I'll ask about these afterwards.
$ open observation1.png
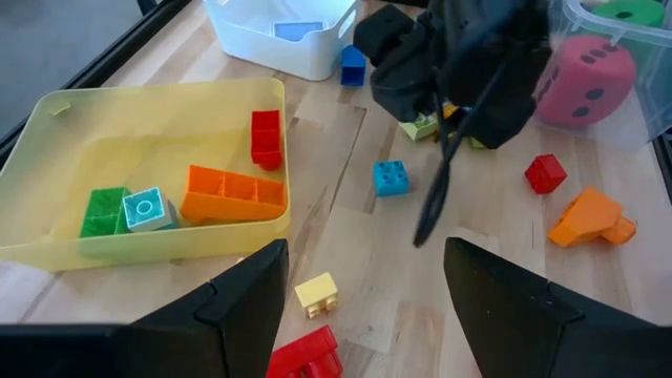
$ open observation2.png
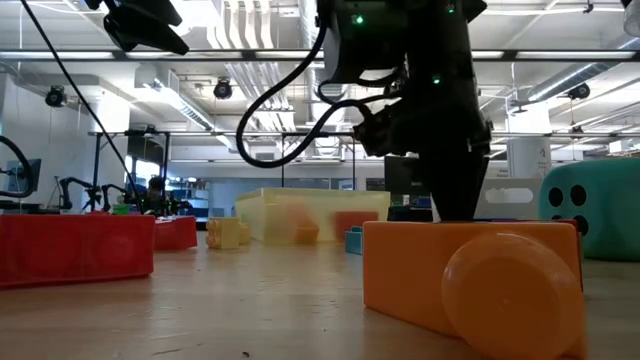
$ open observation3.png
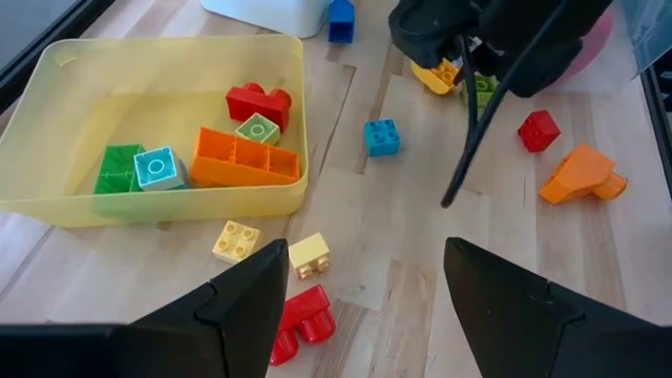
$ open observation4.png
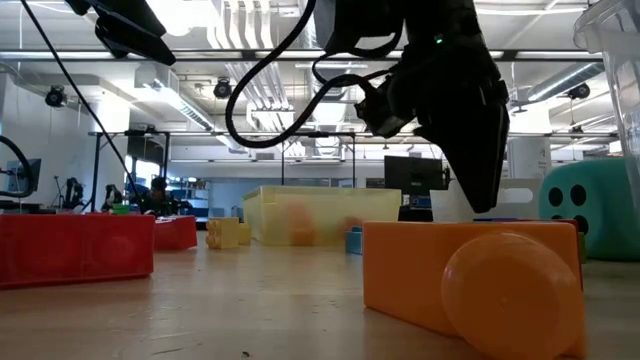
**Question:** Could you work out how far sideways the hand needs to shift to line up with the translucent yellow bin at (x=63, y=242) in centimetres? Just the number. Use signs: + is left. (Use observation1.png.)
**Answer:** +23.2

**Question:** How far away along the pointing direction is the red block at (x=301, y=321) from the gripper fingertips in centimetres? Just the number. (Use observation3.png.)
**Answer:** 11.3

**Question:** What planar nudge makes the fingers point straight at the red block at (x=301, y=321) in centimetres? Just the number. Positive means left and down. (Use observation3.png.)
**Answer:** [+3.9, +12.6]

